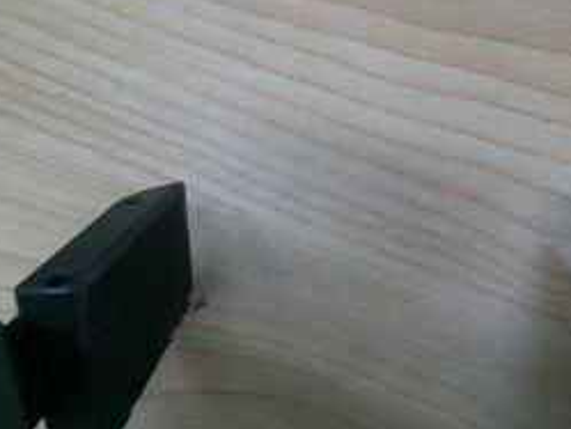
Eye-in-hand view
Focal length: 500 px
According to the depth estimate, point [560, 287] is 3.8 inches from the camera.
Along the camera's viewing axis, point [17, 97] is 5.2 inches out.
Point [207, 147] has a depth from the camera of 4.7 inches.
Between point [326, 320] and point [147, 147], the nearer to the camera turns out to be point [326, 320].
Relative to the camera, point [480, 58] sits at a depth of 4.8 inches.
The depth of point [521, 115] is 4.5 inches.
